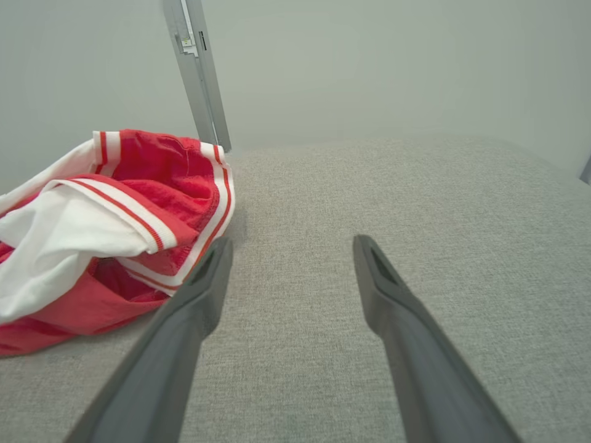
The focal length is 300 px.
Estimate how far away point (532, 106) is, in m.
0.680
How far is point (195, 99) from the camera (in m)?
0.660
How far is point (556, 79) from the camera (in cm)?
64.5
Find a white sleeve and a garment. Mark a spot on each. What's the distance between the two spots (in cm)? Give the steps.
White sleeve: pixel (61, 231), depth: about 16.2 cm
Garment: pixel (74, 253), depth: about 15.9 cm
Offset in the image plane: about 1.5 cm
Depth offset = 16.2 - 15.9 = 0.3 cm
Total distance = sqrt(offset in the image plane^2 + depth offset^2) = sqrt(1.5^2 + 0.3^2) = 1.5 cm
